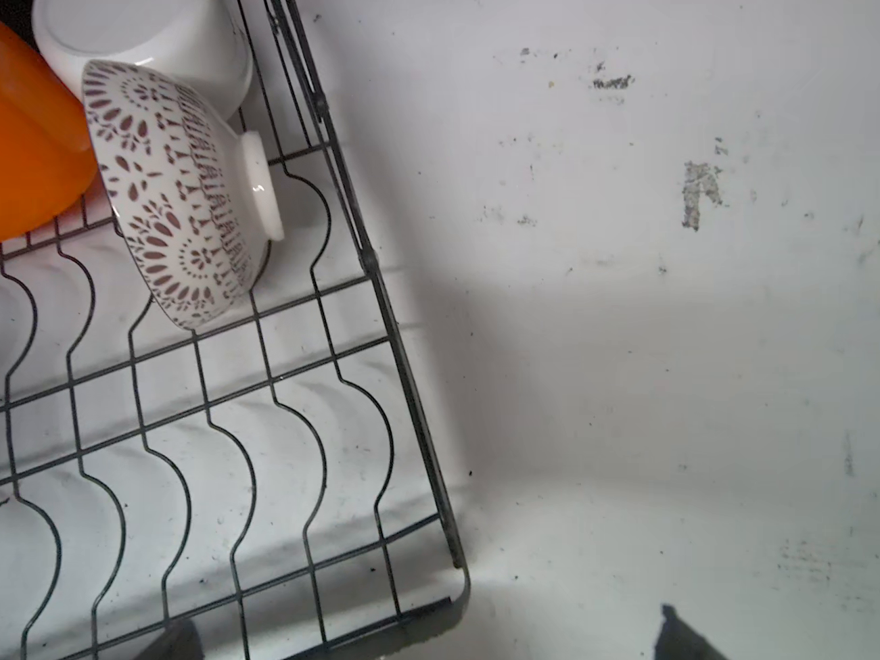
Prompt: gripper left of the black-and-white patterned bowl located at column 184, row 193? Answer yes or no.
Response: no

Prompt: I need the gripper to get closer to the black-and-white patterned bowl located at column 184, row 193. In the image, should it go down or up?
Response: up

